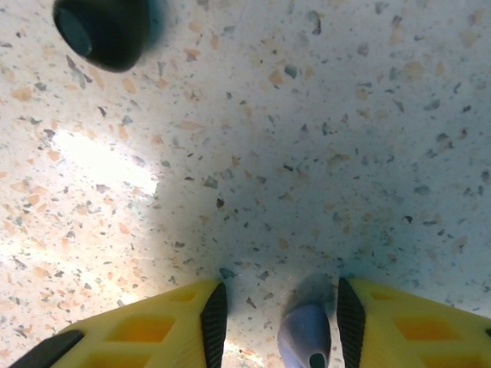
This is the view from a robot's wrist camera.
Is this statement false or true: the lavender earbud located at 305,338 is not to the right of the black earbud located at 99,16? False
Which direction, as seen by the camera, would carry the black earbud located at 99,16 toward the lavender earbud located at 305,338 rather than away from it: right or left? Right
